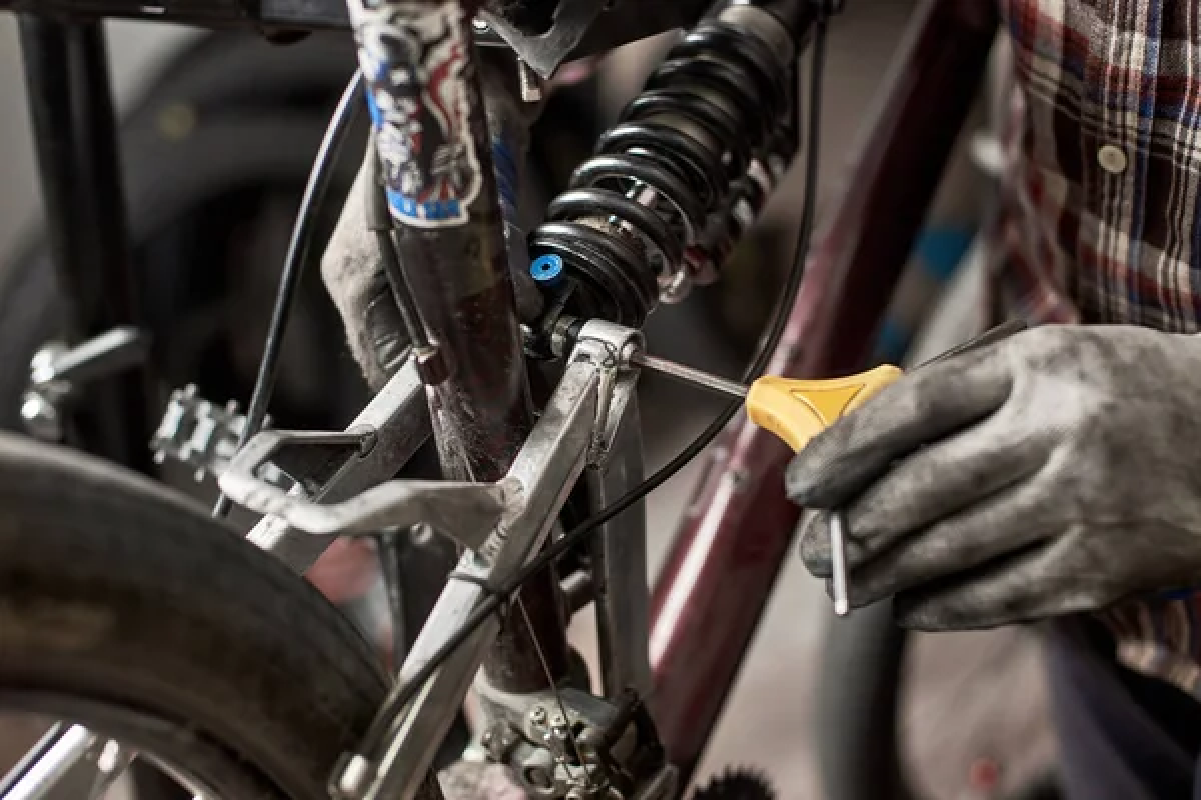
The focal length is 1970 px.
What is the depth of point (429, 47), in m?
0.634
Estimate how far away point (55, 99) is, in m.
1.044
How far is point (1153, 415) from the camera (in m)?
0.724
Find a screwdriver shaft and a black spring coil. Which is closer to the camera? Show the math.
Screwdriver shaft: at (689, 375), depth ≈ 73.7 cm
Black spring coil: at (663, 171), depth ≈ 81.5 cm
Compare the depths: 73.7 < 81.5
Answer: screwdriver shaft
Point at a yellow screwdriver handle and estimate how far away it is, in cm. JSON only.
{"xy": [811, 403], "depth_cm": 72.7}
